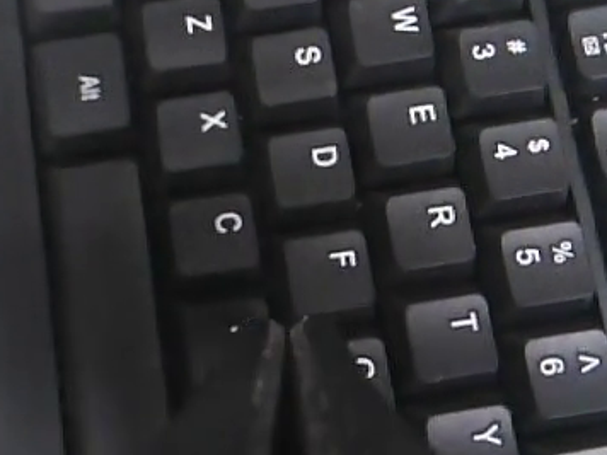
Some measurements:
The keyboard near (362, 69) lies roughly 0.066 metres from the fingertips.
